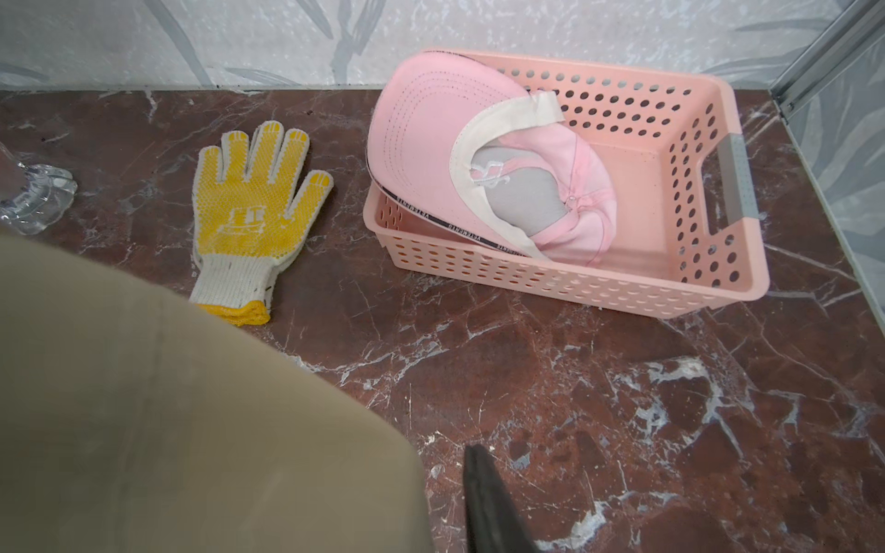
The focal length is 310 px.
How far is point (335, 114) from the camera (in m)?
0.41
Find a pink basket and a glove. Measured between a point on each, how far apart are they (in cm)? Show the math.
Pink basket: pixel (652, 120), depth: about 33.2 cm
Glove: pixel (253, 223), depth: about 33.1 cm
Offset in the image plane: about 43.9 cm
Depth offset = 33.2 - 33.1 = 0.1 cm
Straight-line distance = sqrt(offset in the image plane^2 + depth offset^2) = sqrt(43.9^2 + 0.1^2) = 43.9 cm
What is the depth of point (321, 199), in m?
0.34
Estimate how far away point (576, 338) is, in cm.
28.9
